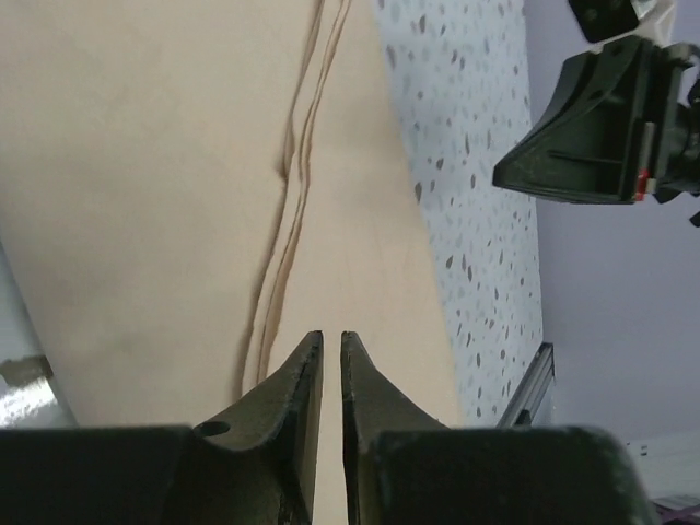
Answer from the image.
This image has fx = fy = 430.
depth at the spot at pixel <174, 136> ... 21.0 centimetres
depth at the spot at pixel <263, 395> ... 9.1 centimetres
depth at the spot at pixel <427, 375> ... 42.6 centimetres
